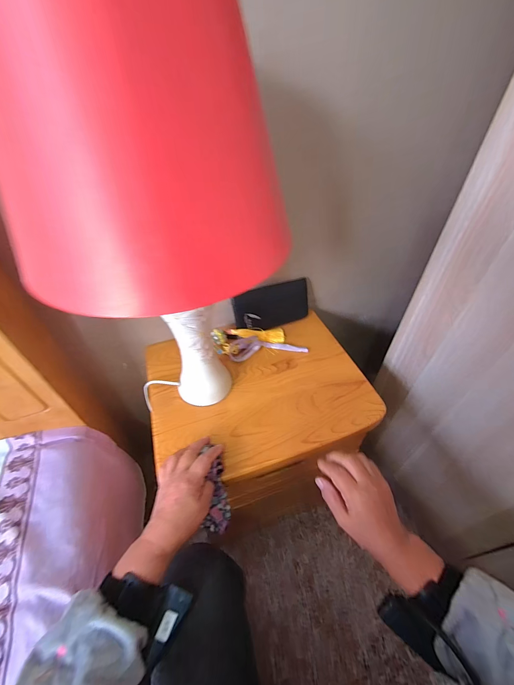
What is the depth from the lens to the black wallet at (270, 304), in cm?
65.9
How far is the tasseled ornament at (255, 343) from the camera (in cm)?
62.9
